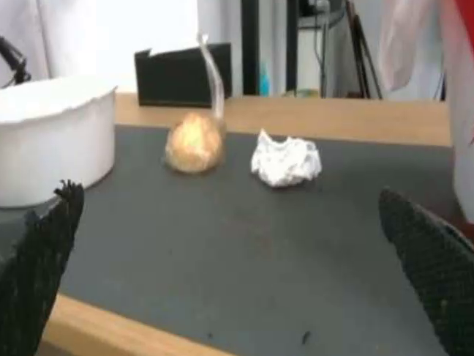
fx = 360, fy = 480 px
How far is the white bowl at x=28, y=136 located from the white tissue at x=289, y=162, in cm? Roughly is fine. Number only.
31
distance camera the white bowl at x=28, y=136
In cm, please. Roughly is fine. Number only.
41
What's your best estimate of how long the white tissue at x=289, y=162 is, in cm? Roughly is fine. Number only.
9
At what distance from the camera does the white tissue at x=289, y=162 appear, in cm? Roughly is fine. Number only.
44
